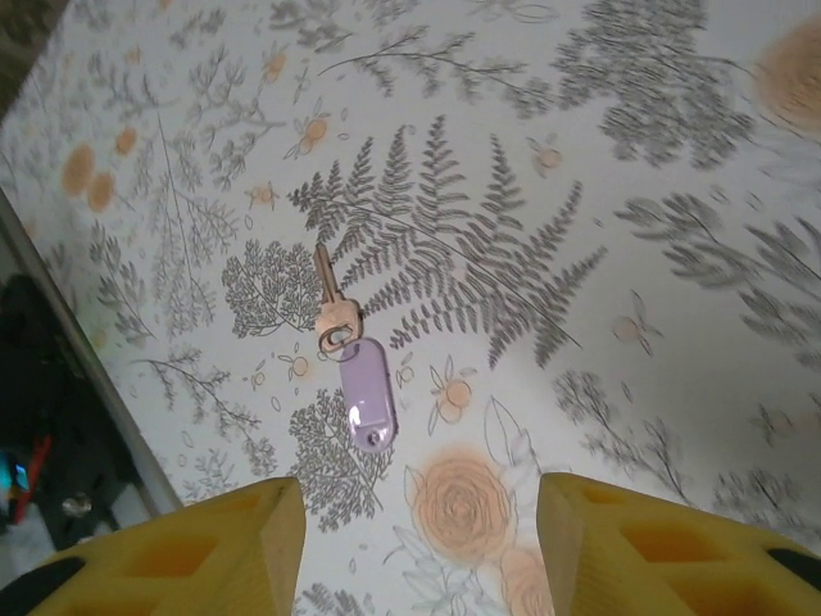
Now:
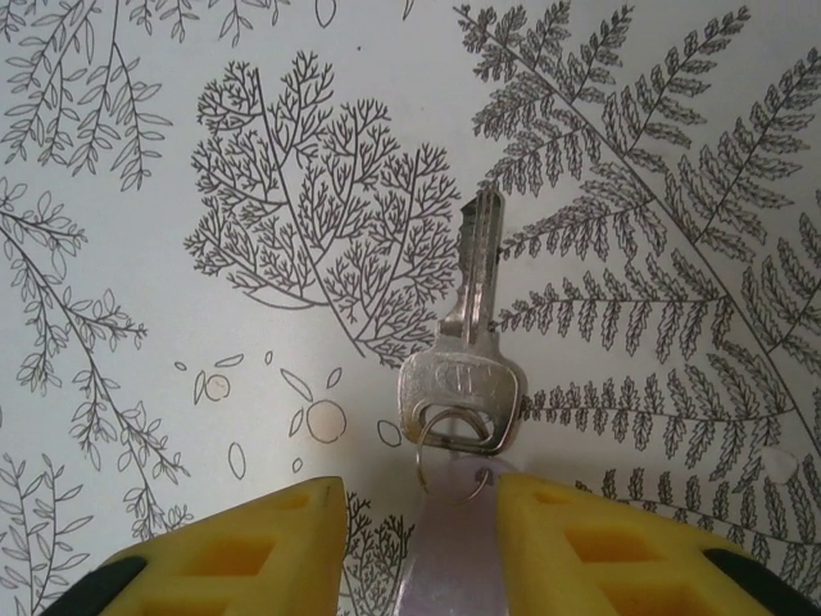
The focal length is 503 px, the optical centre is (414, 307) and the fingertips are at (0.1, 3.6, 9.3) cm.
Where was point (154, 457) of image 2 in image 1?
[247, 423]
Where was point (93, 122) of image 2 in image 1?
[191, 308]
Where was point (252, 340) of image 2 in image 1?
[265, 352]
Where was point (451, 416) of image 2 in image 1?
[337, 331]
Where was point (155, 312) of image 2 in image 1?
[230, 363]
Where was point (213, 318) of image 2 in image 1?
[250, 352]
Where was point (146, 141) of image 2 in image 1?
[210, 304]
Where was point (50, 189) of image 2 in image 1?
[185, 341]
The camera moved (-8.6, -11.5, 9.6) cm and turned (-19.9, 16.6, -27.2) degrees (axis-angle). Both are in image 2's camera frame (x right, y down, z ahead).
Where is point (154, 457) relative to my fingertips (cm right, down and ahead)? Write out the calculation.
In image 1: (247, 423)
Lens distortion: small
Corrected for the turn = (247, 423) rotated by (19.9, -16.6, 27.2) degrees = (65, 112)
Shift in y = 112 - 457 = -345 px
Pixels from centre = 112 - 307 = -195 px
Depth = (focal length · move down - pixels from centre · move ahead) / shift = (503 · (-11.5) - (-195) · 9.6) / (-345) = (-5784.5 - (-1872)) / (-345) = -3912.5 / (-345) = 11.3 cm
Right of the camera = (x - centre x) · depth / focal length = (154 - 414) · 11.3 / 503 = -5.8 cm
Down from the camera = (y - centre y) · depth / focal length = (457 - 307) · 11.3 / 503 = 3.4 cm
From the fingertips = (right, down, depth) - fingertips = (-5.8, 3.4, 11.3) - (0.1, 3.6, 9.3) = (-5.9, -0.2, 2.0) cm
Would the fingertips close on that exact spot? no
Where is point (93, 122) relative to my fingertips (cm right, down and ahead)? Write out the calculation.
In image 1: (191, 308)
Lens distortion: small
Corrected for the turn = (191, 308) rotated by (19.9, -16.6, 27.2) degrees = (32, -71)
Shift in y = -71 - 122 = -193 px
Pixels from centre = -71 - 307 = -378 px
Depth = (focal length · move down - pixels from centre · move ahead) / shift = (503 · (-11.5) - (-378) · 9.6) / (-193) = (-5784.5 - (-3628.8)) / (-193) = -2155.7 / (-193) = 11.2 cm
Right of the camera = (x - centre x) · depth / focal length = (93 - 414) · 11.2 / 503 = -7.1 cm
Down from the camera = (y - centre y) · depth / focal length = (122 - 307) · 11.2 / 503 = -4.1 cm
From the fingertips = (right, down, depth) - fingertips = (-7.1, -4.1, 11.2) - (0.1, 3.6, 9.3) = (-7.2, -7.7, 1.9) cm
Would the fingertips close on that exact spot? no
